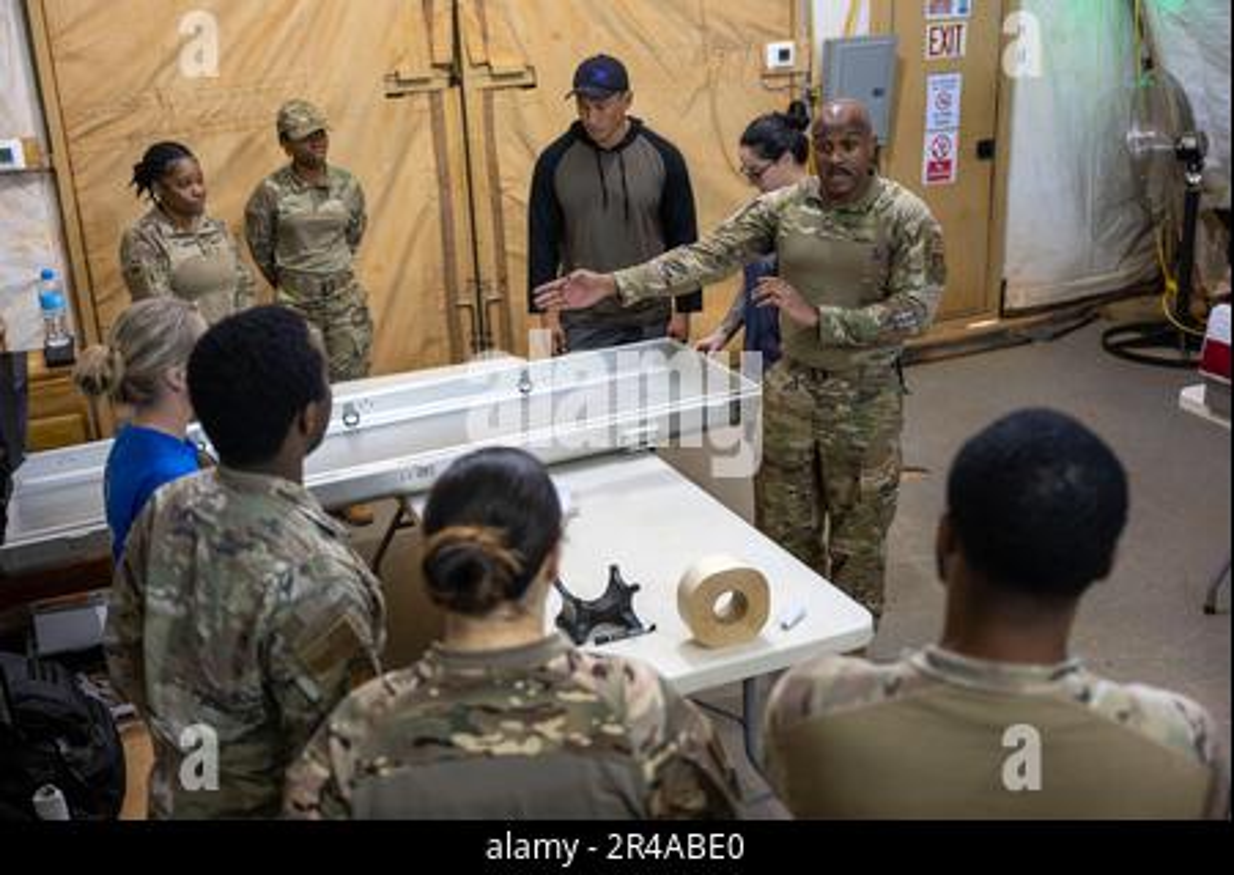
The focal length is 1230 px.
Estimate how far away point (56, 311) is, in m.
4.316
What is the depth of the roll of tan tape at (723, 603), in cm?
213.5
